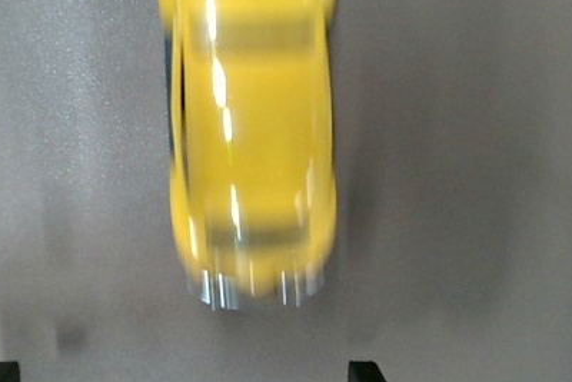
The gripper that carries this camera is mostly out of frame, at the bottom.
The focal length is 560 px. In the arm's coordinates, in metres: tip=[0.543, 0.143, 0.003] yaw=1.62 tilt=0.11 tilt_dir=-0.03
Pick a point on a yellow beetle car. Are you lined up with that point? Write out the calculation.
Yellow beetle car: pixel (253, 92)
Where the gripper would land: (188, 352)
Error right in the picture: about 0.020 m
Error up in the picture: about 0.083 m
Picture right, in the arm's axes = (cos(yaw), sin(yaw)) = (cos(1.62), sin(1.62)) = (-0.049, 0.999)
Picture up, in the arm's axes = (-sin(yaw), cos(yaw)) = (-0.999, -0.049)
Move = error right * picture right + error up * picture up = 0.020 * (-0.049, 0.999) + 0.083 * (-0.999, -0.049) = (-0.084, 0.016) m
Goal = tip + move = (0.543, 0.143) + (-0.084, 0.016) = (0.459, 0.159) m
Length of the move = sqrt((-0.084)^2 + 0.016^2) = 0.086 m
Lined up (within 0.02 m)? 0.086 >= 0.02, so no
